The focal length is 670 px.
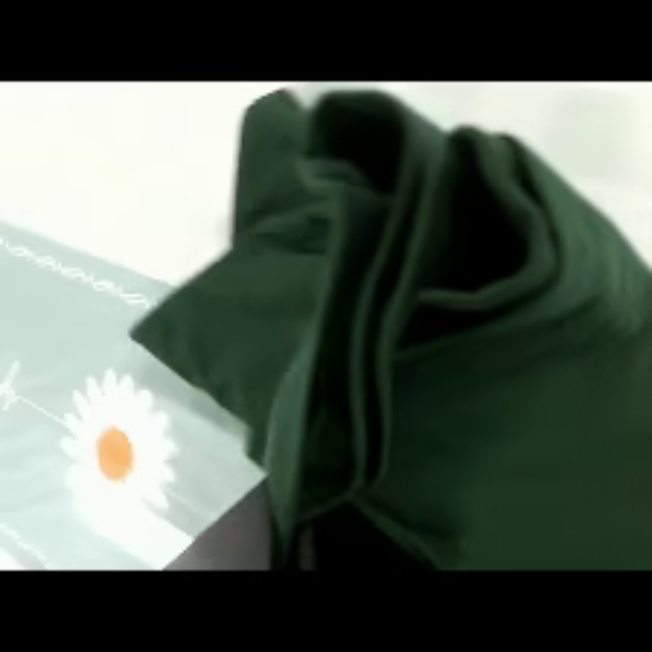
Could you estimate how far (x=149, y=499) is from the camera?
487 millimetres

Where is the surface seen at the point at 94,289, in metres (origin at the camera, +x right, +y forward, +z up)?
(-0.145, 0.512, 0.056)

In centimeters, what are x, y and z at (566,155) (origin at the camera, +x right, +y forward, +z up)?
(13.6, 32.2, 10.0)

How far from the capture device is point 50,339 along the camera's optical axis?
545 mm

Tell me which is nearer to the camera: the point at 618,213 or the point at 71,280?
the point at 618,213

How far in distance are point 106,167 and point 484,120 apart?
28.3 centimetres

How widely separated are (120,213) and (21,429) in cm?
21.3

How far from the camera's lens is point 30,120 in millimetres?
549

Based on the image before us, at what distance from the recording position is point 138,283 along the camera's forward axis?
483 millimetres

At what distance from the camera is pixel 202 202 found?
0.445 m

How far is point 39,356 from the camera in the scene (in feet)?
1.819

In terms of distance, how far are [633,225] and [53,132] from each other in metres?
0.427

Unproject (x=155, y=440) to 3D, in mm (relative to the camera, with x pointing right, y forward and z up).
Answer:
(-92, 481, -57)

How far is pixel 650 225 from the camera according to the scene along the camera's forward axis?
0.995ft

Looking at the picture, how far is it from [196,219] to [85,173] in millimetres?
122

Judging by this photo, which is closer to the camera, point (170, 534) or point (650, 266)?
point (650, 266)

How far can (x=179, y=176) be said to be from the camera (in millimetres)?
456

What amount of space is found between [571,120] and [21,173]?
1.412 ft

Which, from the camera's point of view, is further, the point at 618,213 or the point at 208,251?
the point at 208,251

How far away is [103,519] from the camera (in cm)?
51.8

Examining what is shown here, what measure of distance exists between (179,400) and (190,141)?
0.176m
